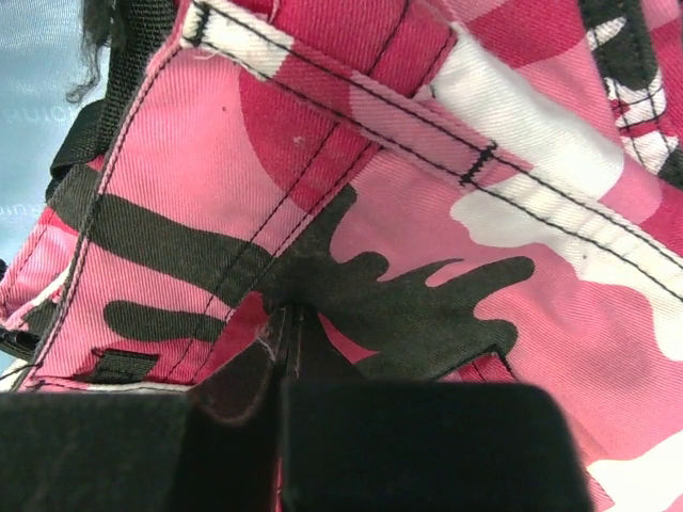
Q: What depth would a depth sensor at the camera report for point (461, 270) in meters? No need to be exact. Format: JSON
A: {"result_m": 0.12}
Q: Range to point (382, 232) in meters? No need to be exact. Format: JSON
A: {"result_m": 0.11}
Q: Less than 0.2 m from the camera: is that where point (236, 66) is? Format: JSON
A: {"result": true}
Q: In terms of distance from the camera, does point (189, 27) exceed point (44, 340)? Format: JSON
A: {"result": false}
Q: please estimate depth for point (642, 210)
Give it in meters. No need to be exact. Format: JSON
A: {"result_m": 0.11}
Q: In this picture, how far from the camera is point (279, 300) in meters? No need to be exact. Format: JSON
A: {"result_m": 0.12}
